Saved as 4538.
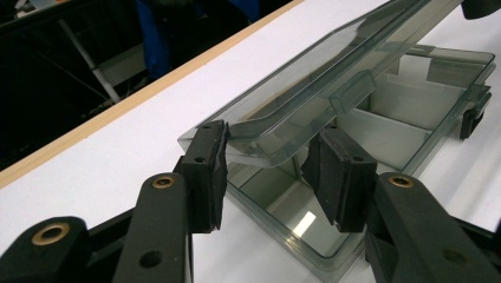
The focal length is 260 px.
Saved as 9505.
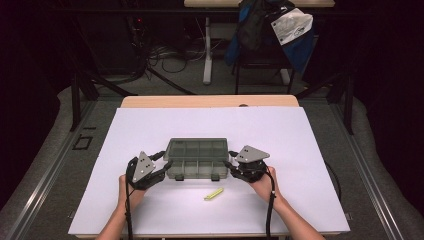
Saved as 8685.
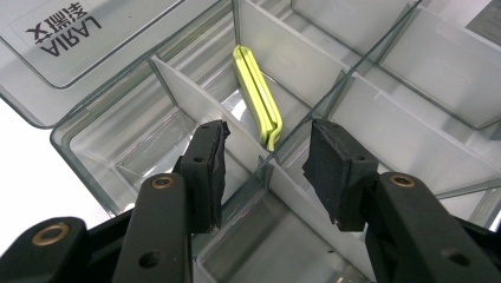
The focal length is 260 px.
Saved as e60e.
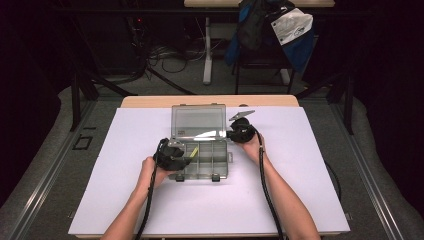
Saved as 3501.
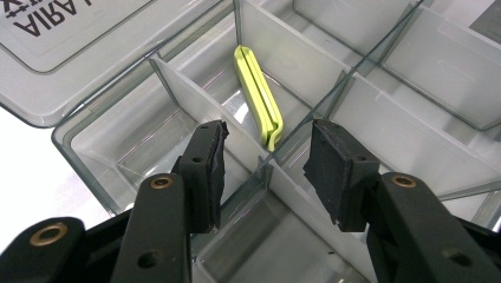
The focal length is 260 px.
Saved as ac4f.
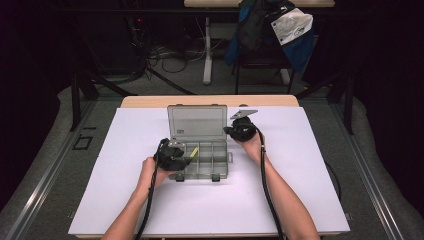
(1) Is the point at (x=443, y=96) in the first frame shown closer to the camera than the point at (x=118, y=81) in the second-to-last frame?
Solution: No.
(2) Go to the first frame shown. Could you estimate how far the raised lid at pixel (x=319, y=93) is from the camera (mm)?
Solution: 107 millimeters.
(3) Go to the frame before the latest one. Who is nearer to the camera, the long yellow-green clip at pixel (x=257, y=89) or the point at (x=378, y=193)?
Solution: The point at (x=378, y=193).
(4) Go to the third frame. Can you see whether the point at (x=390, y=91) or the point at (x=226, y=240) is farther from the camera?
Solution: The point at (x=390, y=91).
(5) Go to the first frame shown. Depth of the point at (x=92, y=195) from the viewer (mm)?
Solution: 246 millimeters.
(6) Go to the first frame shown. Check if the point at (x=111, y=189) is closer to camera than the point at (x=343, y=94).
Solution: No.
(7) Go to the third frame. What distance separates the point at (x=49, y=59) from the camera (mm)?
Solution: 156 millimeters.
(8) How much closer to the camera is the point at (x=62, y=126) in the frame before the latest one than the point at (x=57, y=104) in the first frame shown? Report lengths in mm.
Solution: 1335 millimeters.
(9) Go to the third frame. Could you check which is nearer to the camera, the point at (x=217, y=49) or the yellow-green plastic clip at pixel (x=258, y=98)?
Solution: The yellow-green plastic clip at pixel (x=258, y=98).
